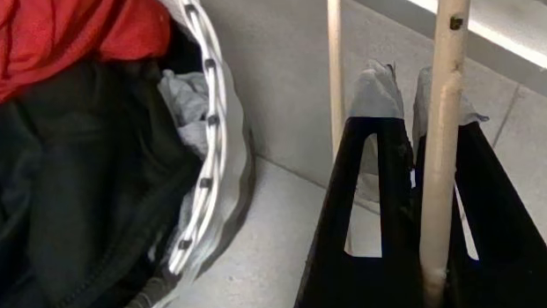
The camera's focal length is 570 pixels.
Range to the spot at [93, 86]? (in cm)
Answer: 39.6 cm
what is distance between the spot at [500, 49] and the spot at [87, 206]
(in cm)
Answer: 48.4 cm
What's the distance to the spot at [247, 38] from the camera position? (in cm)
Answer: 75.5 cm
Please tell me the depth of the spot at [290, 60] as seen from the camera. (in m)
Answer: 0.748 m
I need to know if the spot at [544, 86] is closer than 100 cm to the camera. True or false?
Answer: true
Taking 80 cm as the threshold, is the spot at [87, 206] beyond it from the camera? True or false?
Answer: false
